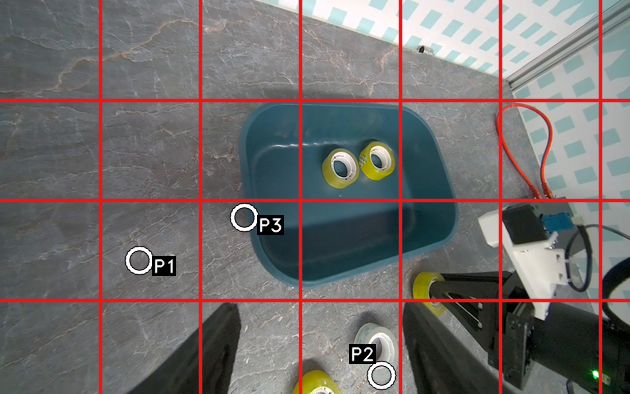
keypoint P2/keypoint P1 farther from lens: keypoint P2
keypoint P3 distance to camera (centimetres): 23.7
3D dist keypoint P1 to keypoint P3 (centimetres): 9.5
